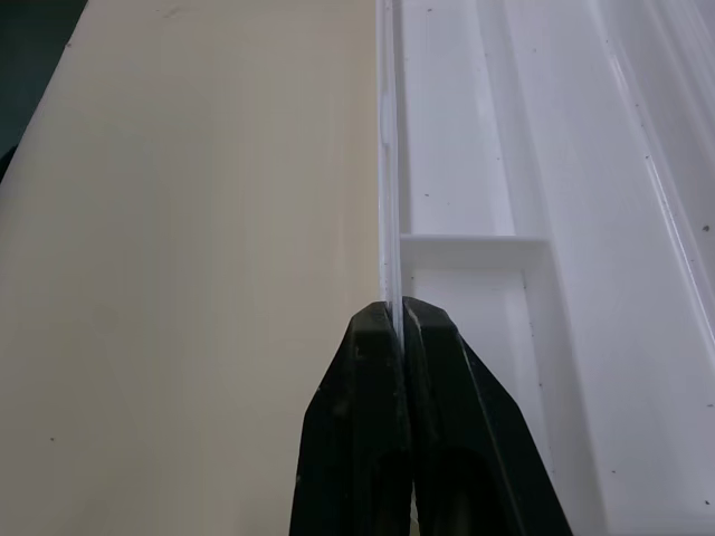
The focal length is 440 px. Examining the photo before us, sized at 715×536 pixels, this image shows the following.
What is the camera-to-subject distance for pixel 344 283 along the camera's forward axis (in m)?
0.123

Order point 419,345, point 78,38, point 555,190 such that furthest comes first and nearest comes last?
point 78,38, point 555,190, point 419,345

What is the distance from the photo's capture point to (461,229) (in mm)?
126

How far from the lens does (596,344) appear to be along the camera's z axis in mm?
112

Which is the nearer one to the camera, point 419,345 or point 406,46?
point 419,345

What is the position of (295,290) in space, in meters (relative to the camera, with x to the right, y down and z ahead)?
(-0.016, 0.006, 0.123)

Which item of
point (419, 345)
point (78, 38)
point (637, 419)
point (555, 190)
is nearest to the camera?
point (419, 345)

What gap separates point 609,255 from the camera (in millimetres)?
122

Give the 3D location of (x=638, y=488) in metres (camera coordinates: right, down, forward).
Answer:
(0.066, 0.051, 0.100)

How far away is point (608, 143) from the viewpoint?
0.136m

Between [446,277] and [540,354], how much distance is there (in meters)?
0.031

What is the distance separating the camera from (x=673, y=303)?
0.117 metres

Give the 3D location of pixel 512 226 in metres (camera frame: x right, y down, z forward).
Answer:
(0.046, -0.012, 0.126)

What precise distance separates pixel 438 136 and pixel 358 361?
0.092 m

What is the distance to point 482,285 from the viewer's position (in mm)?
119

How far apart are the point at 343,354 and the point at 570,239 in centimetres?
8.3

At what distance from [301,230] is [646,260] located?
0.098 meters

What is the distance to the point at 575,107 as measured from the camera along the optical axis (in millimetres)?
142

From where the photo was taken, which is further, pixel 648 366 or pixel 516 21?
pixel 516 21

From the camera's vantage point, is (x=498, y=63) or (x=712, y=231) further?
(x=498, y=63)

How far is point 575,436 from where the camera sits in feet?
0.342

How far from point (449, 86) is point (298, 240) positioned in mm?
73

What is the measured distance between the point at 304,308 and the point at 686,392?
99mm
